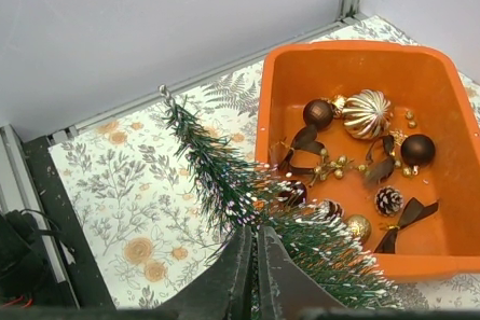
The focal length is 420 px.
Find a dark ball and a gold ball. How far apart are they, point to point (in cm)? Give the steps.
Dark ball: pixel (319, 112), depth ≈ 65.3 cm
Gold ball: pixel (357, 223), depth ≈ 53.8 cm
Offset across the image ≈ 16.4 cm
Depth offset = 65.3 - 53.8 = 11.5 cm
Total distance = √(offset across the image² + depth offset²) = √(16.4² + 11.5²) = 20.0 cm
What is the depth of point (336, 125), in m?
0.679
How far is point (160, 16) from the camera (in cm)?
72.7
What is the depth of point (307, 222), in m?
0.181
